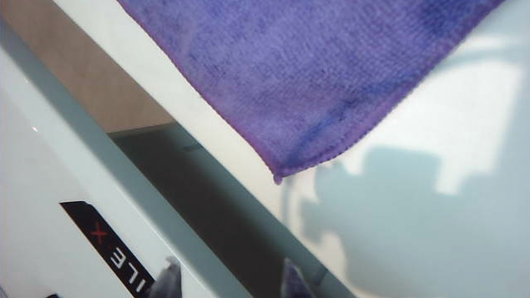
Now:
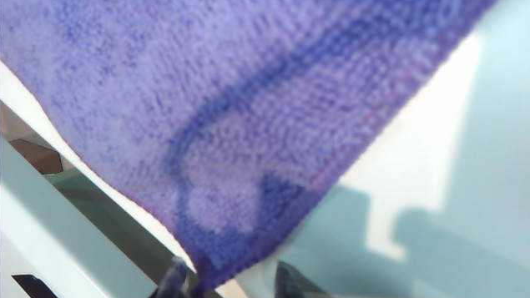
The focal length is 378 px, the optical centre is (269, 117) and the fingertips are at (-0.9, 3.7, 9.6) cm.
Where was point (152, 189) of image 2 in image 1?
[254, 118]
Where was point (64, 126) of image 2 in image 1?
[197, 71]
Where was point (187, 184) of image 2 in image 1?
[283, 115]
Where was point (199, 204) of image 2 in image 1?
[286, 132]
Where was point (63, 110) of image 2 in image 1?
[197, 60]
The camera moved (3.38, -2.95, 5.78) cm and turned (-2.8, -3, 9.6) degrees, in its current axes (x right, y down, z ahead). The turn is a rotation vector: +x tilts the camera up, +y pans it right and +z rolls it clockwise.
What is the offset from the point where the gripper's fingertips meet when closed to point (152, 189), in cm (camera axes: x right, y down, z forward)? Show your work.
Same point in image 1: (254, 118)
Lens distortion: small
Corrected for the turn = (254, 118) rotated by (2.8, 3, -9.6) degrees = (273, 100)
Shift in x = 273 - 152 = 121 px
Pixels from centre = 273 - 269 = 4 px
Depth = (focal length * move right - pixels from centre * move ahead) / shift = (378 * 3.38 - 4 * 5.78) / 121 = (1277.64 - 23.12) / 121 = 1254.52 / 121 = 10.4 cm
Right of the camera = (x - centre x) * depth / focal length = (152 - 269) * 10.4 / 378 = -3.2 cm
Down from the camera = (y - centre y) * depth / focal length = (189 - 117) * 10.4 / 378 = 2.0 cm
Offset = (right, down, depth) - fingertips = (-3.2, 2.0, 10.4) - (-0.9, 3.7, 9.6) = (-2.3, -1.7, 0.8) cm
If I closed now, would that point be between the fingertips? no
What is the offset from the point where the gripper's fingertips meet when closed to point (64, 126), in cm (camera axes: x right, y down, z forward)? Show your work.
Same point in image 1: (197, 71)
Lens distortion: small
Corrected for the turn = (197, 71) rotated by (2.8, 3, -9.6) degrees = (209, 64)
Shift in x = 209 - 64 = 145 px
Pixels from centre = 209 - 269 = -60 px
Depth = (focal length * move right - pixels from centre * move ahead) / shift = (378 * 3.38 - (-60) * 5.78) / 145 = (1277.64 - (-346.8)) / 145 = 1624.44 / 145 = 11.2 cm
Right of the camera = (x - centre x) * depth / focal length = (64 - 269) * 11.2 / 378 = -6.1 cm
Down from the camera = (y - centre y) * depth / focal length = (126 - 117) * 11.2 / 378 = 0.3 cm
Offset = (right, down, depth) - fingertips = (-6.1, 0.3, 11.2) - (-0.9, 3.7, 9.6) = (-5.2, -3.4, 1.6) cm
If I closed now, would that point be between the fingertips? no
